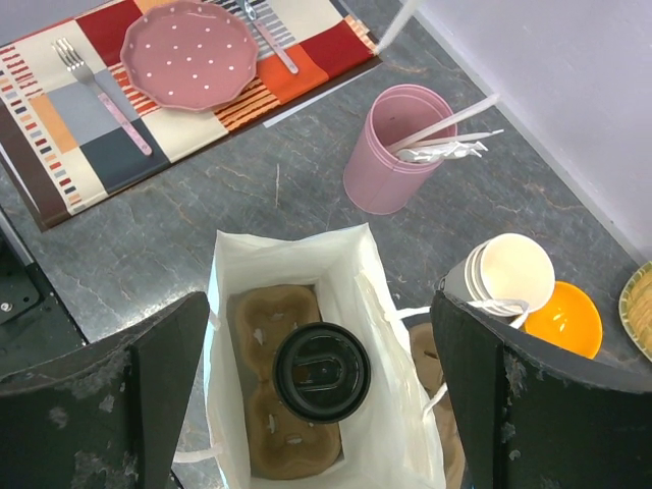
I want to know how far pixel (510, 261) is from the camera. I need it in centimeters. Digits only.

44.4

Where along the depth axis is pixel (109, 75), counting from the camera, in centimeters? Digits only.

58.2

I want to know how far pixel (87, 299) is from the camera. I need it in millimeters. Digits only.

496

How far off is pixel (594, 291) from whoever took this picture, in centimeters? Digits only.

60.1

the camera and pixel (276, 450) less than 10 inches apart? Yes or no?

no

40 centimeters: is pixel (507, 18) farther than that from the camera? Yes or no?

yes

